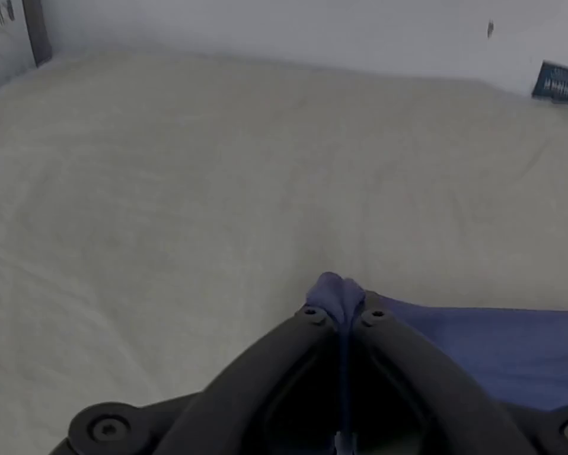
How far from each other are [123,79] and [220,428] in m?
0.905

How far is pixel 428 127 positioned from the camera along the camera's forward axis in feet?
2.112

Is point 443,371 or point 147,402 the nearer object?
point 443,371

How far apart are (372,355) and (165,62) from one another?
960 millimetres

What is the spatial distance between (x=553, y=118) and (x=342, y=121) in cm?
63.1

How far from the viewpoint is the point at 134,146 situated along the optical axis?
0.580 meters

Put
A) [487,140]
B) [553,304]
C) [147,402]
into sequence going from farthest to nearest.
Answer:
[487,140] → [553,304] → [147,402]

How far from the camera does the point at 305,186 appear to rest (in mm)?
522

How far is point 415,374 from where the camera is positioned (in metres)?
0.071

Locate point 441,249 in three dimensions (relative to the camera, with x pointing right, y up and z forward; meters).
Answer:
(0.218, -0.038, 0.440)

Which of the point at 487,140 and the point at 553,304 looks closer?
the point at 553,304

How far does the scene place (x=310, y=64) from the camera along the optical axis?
2.982ft

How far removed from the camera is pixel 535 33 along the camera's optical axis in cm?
68.2

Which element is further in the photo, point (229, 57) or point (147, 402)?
point (229, 57)

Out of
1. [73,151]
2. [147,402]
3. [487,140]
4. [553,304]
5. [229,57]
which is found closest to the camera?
[147,402]

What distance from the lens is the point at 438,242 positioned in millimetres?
447

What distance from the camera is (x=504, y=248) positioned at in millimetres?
432

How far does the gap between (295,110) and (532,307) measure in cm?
57.1

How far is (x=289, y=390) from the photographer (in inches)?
2.98

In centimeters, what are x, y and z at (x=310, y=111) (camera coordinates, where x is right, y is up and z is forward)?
(5.2, 24.3, 67.4)

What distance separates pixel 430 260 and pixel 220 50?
876mm

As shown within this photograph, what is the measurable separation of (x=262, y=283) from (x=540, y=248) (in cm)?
41.9

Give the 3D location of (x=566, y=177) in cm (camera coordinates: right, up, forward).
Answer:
(58.2, 7.3, 52.4)
